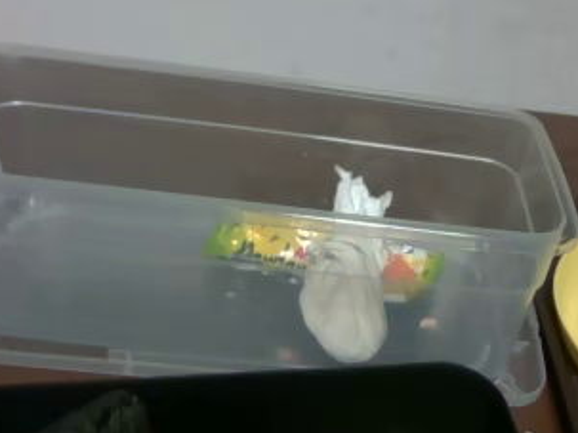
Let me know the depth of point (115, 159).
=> 16.1 inches
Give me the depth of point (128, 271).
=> 11.4 inches
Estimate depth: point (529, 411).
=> 11.3 inches
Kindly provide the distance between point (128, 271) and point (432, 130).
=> 7.1 inches
